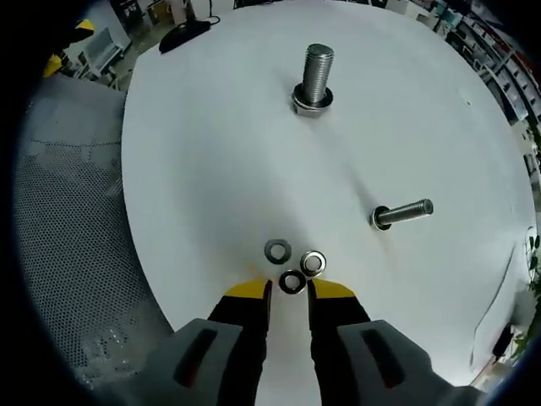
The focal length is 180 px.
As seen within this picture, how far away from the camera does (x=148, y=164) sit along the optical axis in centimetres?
14.5

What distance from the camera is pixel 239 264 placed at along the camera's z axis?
0.414ft

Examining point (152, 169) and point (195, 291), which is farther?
point (152, 169)

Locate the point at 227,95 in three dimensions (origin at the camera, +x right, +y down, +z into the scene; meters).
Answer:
(-0.056, -0.113, 0.157)

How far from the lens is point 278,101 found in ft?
0.502

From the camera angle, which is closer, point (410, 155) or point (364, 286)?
point (364, 286)

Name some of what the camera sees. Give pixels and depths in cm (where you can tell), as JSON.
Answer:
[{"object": "grey mesh chair", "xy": [76, 254]}, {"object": "white table", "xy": [210, 169], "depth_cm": 14.1}, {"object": "thinner stud", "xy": [403, 214], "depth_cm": 9.2}, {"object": "thick upright threaded stud", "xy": [315, 78], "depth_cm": 10.7}]

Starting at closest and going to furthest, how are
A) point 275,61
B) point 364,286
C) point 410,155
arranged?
point 364,286, point 410,155, point 275,61

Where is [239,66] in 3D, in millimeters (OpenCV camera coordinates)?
(-51, -166, 167)

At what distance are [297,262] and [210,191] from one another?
3.49 inches

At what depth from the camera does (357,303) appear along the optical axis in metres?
0.074

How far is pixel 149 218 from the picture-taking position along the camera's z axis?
134 mm

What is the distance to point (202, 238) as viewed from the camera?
0.130m

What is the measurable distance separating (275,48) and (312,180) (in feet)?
0.645

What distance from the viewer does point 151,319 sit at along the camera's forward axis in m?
0.118

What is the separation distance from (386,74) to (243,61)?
192 mm

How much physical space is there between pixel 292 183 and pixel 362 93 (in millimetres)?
134

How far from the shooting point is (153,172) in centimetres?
14.3
